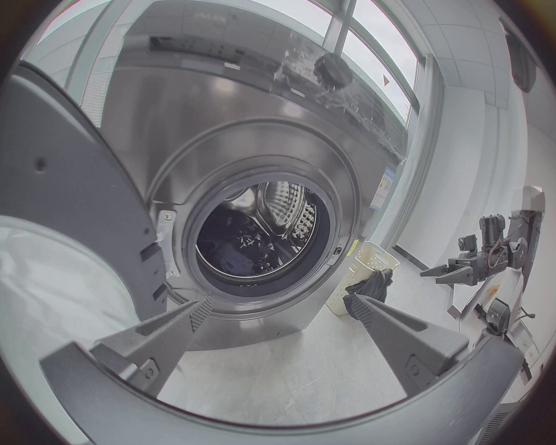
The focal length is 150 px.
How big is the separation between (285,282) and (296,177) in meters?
0.28

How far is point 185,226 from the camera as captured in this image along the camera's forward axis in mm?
208

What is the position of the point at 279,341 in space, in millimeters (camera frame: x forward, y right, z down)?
(532, 5, 491)

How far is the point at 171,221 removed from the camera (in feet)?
0.64

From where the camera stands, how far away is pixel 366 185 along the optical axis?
30.2 centimetres

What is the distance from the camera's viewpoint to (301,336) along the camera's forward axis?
1.886ft

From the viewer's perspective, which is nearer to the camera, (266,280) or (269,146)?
(269,146)

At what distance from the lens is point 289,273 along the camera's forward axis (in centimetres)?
41.4

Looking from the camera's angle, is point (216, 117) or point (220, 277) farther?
point (220, 277)

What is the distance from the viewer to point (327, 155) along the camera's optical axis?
0.783 ft

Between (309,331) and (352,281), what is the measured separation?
30.8 cm

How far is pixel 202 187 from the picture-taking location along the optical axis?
194mm

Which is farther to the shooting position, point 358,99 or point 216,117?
point 358,99

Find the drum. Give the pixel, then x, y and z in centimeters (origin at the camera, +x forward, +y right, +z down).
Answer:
(285, 201), at (61.9, 3.0, -8.5)

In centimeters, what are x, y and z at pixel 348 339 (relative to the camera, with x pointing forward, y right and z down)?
(59.0, 34.6, 57.7)

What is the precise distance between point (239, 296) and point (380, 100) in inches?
20.96

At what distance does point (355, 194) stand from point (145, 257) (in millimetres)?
378

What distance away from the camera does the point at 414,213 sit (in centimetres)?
174.4
